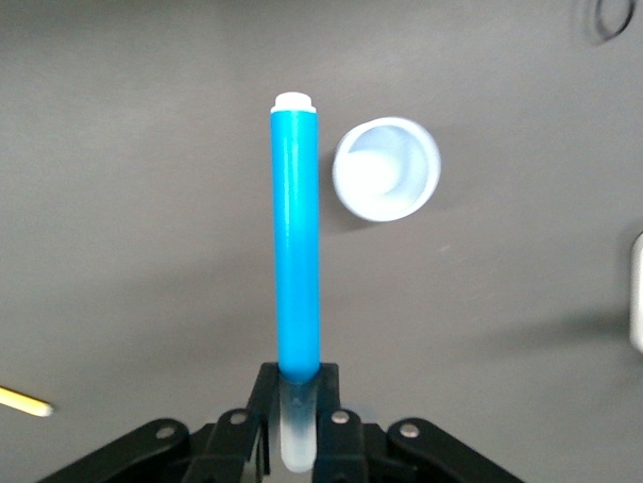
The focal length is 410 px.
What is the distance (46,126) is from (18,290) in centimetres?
20.3

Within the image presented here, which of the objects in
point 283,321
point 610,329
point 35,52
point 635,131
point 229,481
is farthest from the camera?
point 610,329

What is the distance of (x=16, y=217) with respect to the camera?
0.468 meters

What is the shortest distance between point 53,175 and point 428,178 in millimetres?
407

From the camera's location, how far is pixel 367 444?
0.112m

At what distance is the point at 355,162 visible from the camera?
0.457m

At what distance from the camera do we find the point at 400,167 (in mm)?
455

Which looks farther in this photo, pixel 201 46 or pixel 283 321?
pixel 201 46

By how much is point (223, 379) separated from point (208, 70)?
1.219ft

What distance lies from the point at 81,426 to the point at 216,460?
1.883ft

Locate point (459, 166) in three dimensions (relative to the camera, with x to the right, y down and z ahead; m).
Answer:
(0.156, -0.085, 0.468)

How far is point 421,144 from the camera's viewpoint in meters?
0.366

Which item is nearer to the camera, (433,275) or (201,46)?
(201,46)

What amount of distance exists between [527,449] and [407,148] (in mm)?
462

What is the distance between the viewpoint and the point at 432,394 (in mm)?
544

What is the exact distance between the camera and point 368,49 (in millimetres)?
434

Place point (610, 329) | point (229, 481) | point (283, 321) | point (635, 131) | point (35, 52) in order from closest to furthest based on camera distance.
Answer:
point (229, 481)
point (283, 321)
point (35, 52)
point (635, 131)
point (610, 329)

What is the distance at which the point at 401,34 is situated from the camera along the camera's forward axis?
1.414 ft

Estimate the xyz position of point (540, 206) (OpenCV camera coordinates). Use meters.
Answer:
(0.257, -0.040, 0.483)

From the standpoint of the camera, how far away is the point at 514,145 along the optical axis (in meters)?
0.463

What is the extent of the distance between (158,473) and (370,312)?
42.1 cm

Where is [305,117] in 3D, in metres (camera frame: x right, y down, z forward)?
(-0.005, -0.040, 0.134)
